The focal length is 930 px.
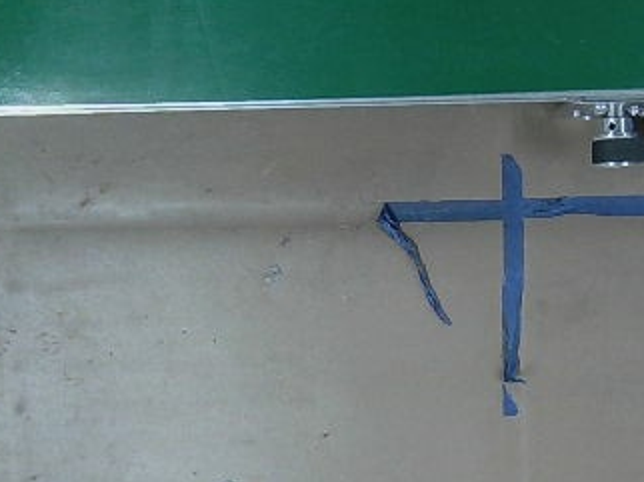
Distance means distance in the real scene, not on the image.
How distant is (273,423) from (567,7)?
0.784 feet

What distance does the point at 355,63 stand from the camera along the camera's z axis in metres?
0.384

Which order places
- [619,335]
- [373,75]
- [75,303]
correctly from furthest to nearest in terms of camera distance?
[75,303]
[619,335]
[373,75]

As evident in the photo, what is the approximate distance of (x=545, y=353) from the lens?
447 mm

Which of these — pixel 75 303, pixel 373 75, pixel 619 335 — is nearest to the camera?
pixel 373 75

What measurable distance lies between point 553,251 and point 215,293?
0.547ft

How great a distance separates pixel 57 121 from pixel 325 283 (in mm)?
150

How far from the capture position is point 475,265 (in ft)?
1.477

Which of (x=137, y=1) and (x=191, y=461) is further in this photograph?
(x=191, y=461)

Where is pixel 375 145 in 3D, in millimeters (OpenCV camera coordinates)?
(26, -46, 454)

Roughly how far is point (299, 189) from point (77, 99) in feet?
0.367

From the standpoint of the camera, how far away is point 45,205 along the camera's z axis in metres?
0.472

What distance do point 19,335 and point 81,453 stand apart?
0.066m

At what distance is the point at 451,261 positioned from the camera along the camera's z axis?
0.451 meters

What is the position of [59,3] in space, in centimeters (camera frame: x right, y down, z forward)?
(-10.5, -9.5, 39.8)

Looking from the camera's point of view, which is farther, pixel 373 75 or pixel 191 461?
pixel 191 461

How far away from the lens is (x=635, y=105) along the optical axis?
38.7 centimetres

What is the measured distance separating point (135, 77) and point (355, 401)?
18.3 cm

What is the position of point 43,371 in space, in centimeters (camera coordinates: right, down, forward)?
(-13.7, 6.5, 47.4)

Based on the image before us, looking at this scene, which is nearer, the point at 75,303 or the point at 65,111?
the point at 65,111

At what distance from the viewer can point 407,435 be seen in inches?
17.94

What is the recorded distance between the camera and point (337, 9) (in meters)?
0.385

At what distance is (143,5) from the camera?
394 mm
